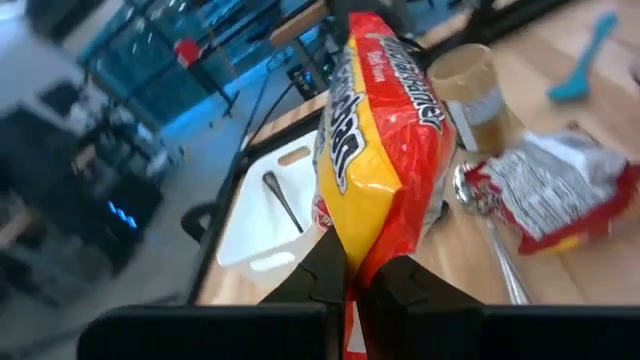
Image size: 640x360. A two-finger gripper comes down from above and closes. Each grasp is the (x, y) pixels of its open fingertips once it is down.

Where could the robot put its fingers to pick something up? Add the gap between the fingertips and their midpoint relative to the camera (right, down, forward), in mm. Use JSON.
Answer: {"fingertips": [[544, 83], [610, 100]], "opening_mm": 79, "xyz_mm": [280, -102, 355]}

